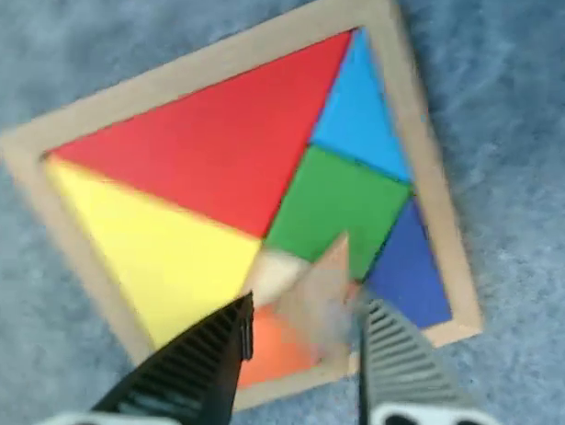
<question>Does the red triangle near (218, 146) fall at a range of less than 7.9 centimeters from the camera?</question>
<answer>nope</answer>
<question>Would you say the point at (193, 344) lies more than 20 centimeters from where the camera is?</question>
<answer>nope</answer>
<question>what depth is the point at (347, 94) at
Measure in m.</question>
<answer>0.113 meters</answer>
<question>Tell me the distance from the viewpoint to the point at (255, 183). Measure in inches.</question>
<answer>4.9 inches</answer>
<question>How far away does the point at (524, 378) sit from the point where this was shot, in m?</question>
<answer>0.170 meters</answer>
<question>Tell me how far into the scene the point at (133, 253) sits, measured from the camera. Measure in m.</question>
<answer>0.136 meters</answer>
